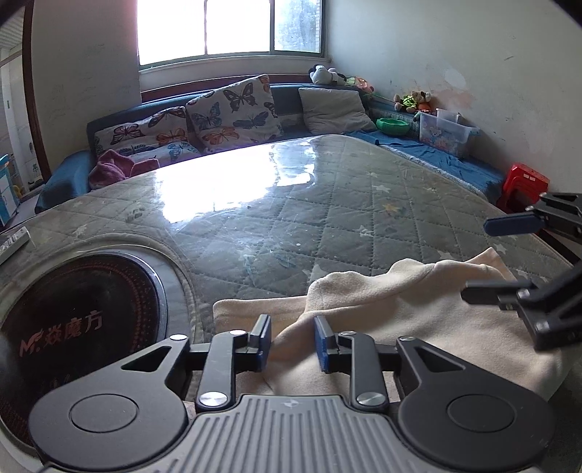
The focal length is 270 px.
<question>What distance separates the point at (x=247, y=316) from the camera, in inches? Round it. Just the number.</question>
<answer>7</answer>
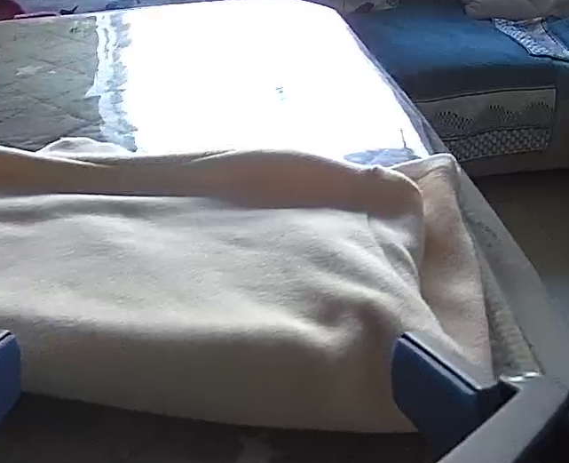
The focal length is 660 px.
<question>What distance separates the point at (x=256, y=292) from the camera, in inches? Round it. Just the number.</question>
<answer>9</answer>
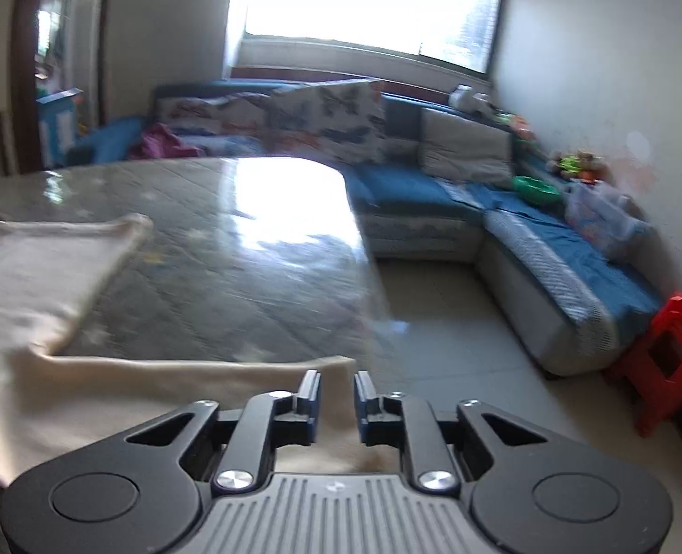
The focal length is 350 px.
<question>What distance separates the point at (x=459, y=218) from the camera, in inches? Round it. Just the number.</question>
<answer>60</answer>
